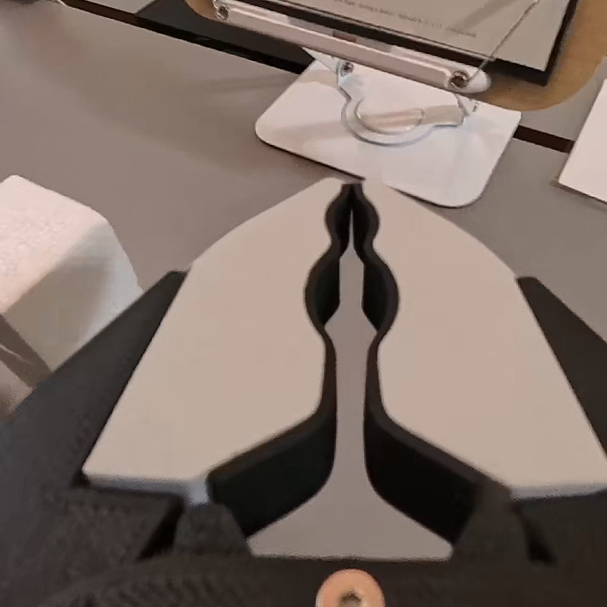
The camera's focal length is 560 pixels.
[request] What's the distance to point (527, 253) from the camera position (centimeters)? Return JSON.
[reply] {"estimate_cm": 42.8}
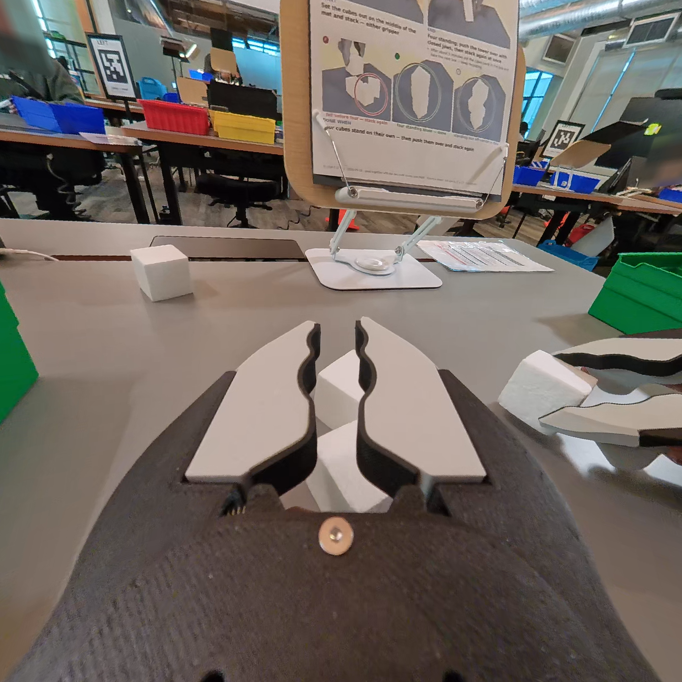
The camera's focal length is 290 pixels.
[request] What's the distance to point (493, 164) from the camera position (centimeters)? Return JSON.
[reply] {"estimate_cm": 40.6}
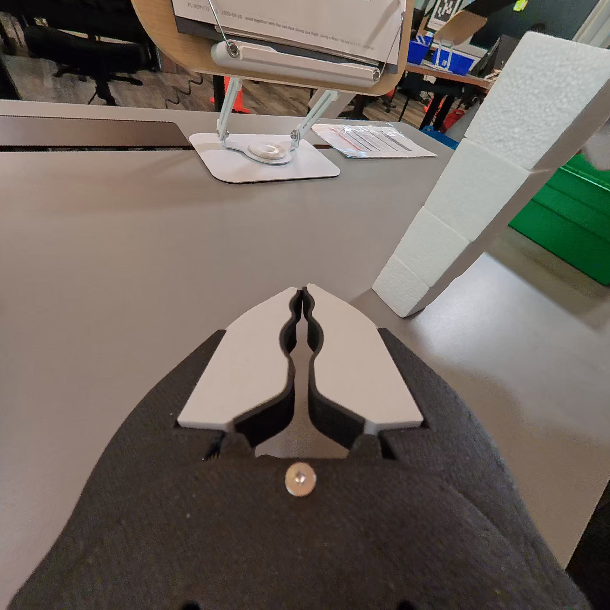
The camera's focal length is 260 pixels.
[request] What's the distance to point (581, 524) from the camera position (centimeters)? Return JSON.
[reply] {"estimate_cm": 17.2}
